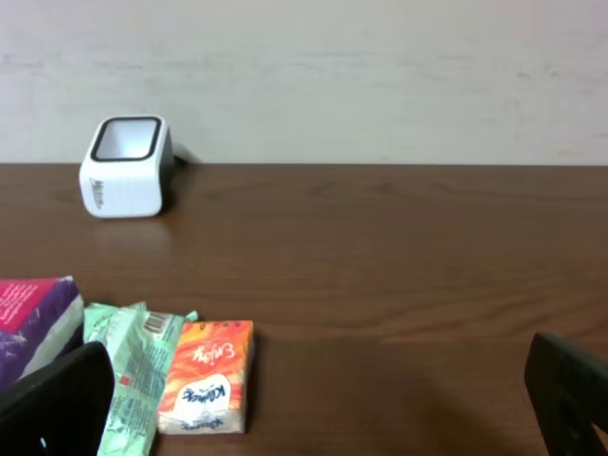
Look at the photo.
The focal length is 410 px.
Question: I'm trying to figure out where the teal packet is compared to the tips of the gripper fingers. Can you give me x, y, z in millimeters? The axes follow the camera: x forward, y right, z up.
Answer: (186, -120, -37)

